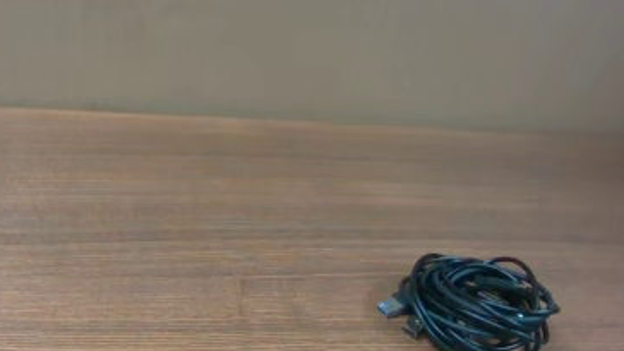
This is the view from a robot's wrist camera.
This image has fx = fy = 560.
(1) Locate a pale plug and estimate the distance from the camera (m).
Solution: (x=391, y=305), 0.38 metres
(2) Does the surface at (x=172, y=302) fall at a range of less than 0.5 metres from the camera? Reply YES or NO.
Solution: YES
(3) At what distance from the camera does the surface at (x=331, y=249) appear (m)? A rough figure will do.
Solution: Around 0.44 metres
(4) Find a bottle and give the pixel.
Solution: I don't see any bottle in this image.
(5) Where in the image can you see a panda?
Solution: No panda in view, so I can't say.
